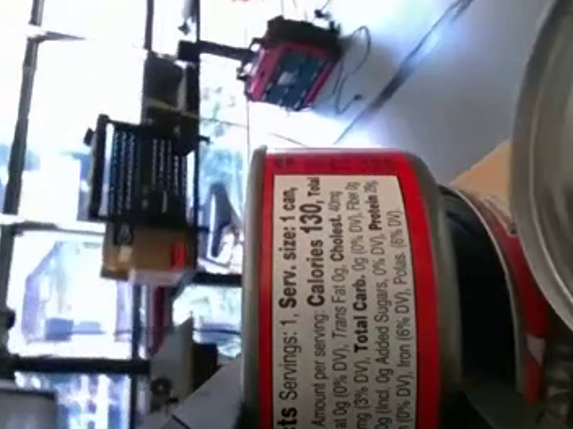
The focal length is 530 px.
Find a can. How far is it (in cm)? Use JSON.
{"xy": [350, 335], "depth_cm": 8.1}
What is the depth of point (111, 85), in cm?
359.5
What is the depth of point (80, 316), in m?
3.26
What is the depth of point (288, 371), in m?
0.08
